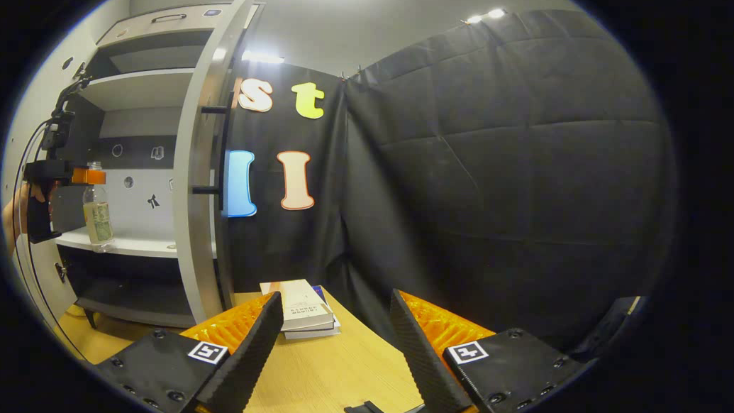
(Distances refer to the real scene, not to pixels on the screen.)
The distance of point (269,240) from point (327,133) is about 70.9 cm.
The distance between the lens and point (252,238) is 83.2 cm.
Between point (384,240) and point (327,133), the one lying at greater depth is point (327,133).
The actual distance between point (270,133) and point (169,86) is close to 57.8 cm.
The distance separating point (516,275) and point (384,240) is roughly 58.0 cm.
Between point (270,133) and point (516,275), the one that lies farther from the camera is point (270,133).
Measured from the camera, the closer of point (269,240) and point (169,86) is point (169,86).
